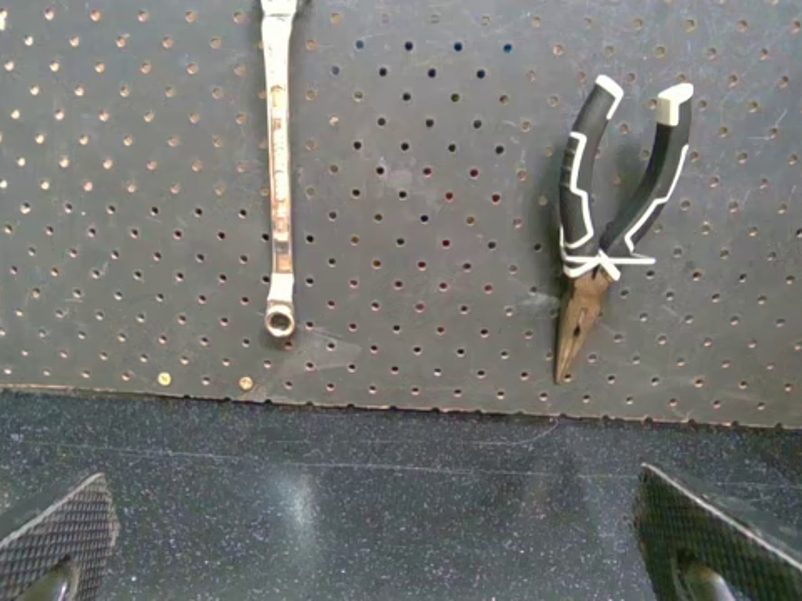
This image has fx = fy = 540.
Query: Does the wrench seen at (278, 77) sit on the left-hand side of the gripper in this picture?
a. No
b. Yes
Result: b
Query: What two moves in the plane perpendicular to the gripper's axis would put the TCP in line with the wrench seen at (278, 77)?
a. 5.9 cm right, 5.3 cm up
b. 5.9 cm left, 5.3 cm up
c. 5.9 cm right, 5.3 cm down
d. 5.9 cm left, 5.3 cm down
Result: b
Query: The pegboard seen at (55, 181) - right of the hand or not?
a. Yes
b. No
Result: b
